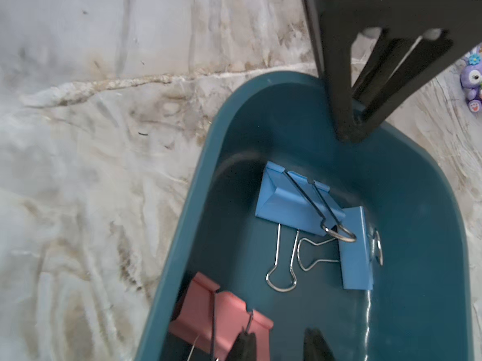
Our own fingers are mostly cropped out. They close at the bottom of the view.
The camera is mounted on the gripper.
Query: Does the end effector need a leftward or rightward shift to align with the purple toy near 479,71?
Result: The purple toy near 479,71? right.
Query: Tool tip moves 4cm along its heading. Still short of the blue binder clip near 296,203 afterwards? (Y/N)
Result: Y
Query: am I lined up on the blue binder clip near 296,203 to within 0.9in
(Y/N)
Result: Y
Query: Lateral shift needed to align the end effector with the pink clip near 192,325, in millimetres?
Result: Estimate: 40mm to the left.
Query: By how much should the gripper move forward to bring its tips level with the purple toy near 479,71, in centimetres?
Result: I'd say 30.9cm.
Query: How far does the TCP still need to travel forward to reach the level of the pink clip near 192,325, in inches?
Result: It's 0.8in.
